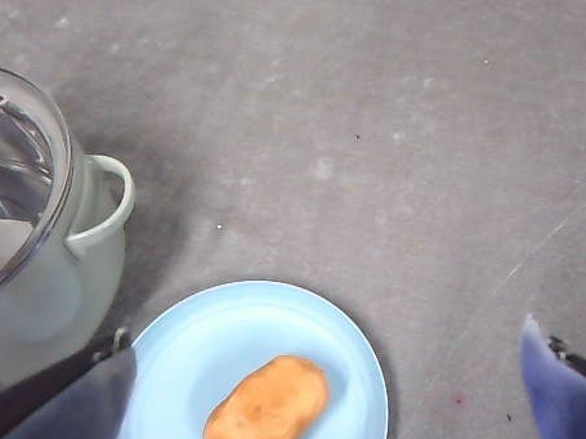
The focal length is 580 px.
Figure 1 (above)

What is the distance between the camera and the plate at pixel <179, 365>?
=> 17.6 in
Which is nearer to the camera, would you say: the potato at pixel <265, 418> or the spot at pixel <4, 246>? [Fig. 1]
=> the potato at pixel <265, 418>
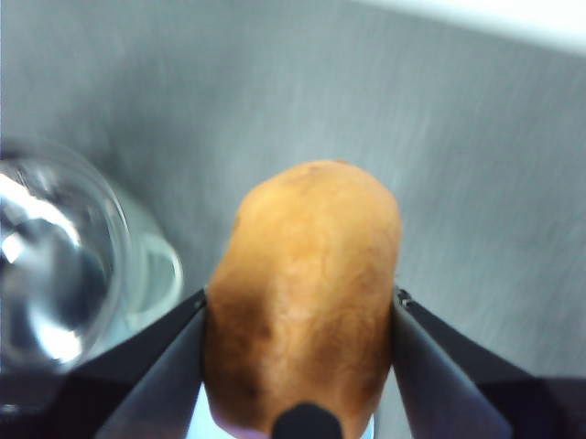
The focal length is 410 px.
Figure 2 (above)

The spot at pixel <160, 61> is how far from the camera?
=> 21.2 in
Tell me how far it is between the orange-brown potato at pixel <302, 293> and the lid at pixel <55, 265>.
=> 14.0 in
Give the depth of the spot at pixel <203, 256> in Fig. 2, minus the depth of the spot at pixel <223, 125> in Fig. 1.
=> -5.2 in
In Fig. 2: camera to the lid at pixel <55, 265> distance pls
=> 14.7 in
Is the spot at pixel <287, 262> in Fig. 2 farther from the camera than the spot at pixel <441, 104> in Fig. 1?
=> no
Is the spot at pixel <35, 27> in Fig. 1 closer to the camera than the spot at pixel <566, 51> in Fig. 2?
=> no
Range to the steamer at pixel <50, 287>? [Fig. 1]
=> 15.3 in
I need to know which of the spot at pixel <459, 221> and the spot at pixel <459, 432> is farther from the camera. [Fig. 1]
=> the spot at pixel <459, 221>
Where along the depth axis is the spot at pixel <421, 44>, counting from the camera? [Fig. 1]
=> 25.5 in
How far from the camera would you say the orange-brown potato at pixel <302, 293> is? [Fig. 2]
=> 3.7 in
